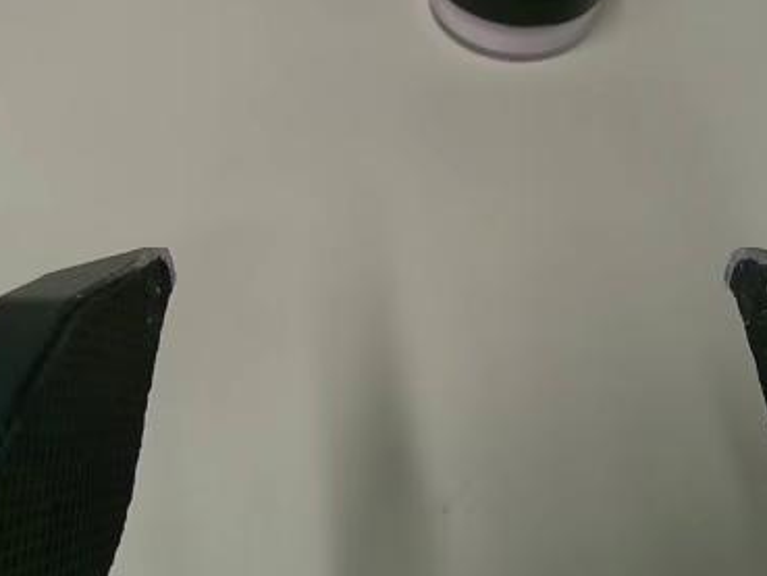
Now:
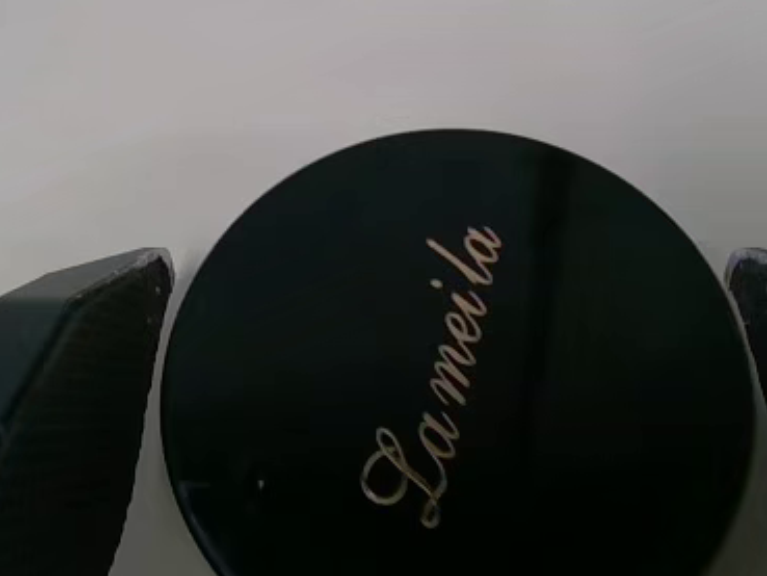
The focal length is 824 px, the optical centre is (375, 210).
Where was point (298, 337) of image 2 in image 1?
out of view
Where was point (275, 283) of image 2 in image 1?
out of view
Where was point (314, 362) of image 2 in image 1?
out of view
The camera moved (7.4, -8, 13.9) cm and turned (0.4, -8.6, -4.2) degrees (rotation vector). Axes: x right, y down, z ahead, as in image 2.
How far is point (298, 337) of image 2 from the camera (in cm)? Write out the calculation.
In image 1: out of view, so can't triangulate
Estimated depth ~ 8.1 cm
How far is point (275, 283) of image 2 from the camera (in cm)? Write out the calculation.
In image 1: out of view, so can't triangulate
Estimated depth ~ 8.4 cm
